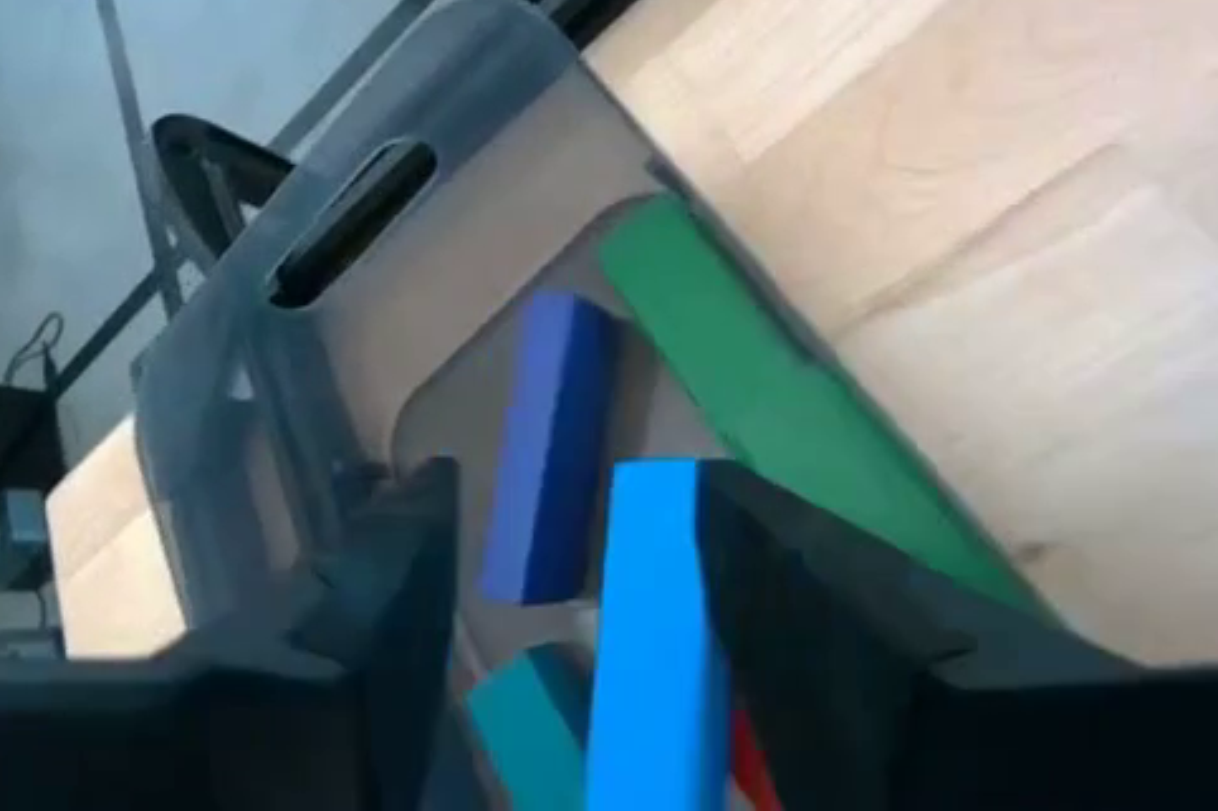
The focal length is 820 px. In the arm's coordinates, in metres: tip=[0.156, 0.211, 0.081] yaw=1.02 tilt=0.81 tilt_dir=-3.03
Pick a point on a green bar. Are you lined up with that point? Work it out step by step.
Green bar: at (771, 408)
Spot straight below the gripper: (773, 538)
Gap right in the image ≈ 0.010 m
Gap up in the image ≈ 0.025 m
Image right, in the arm's axes = (cos(yaw), sin(yaw)) = (cos(1.02), sin(1.02)) = (0.523, 0.852)
Image up, in the arm's axes = (-sin(yaw), cos(yaw)) = (-0.852, 0.523)
Move = gap right × image right + gap up × image up = 0.010 × (0.523, 0.852) + 0.025 × (-0.852, 0.523) = (-0.016, 0.022) m
Goal = tip + move = (0.156, 0.211) + (-0.016, 0.022) = (0.140, 0.233) m
Distance to move = √((-0.016)² + 0.022²) = 0.027 m
Lined up (within 0.02 m)? 0.027 ≥ 0.02, so no
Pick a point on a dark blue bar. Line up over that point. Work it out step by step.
Dark blue bar: at (544, 445)
Spot straight below the gripper: (773, 538)
Gap right in the image ≈ -0.045 m
Gap up in the image ≈ 0.022 m
Image right, in the arm's axes = (cos(yaw), sin(yaw)) = (cos(1.02), sin(1.02)) = (0.523, 0.852)
Image up, in the arm's axes = (-sin(yaw), cos(yaw)) = (-0.852, 0.523)
Move = gap right × image right + gap up × image up = -0.045 × (0.523, 0.852) + 0.022 × (-0.852, 0.523) = (-0.042, -0.027) m
Goal = tip + move = (0.156, 0.211) + (-0.042, -0.027) = (0.114, 0.184) m
Distance to move = √((-0.042)² + (-0.027)²) = 0.050 m
Lined up before the move (within 0.02 m)? 0.050 ≥ 0.02, so no
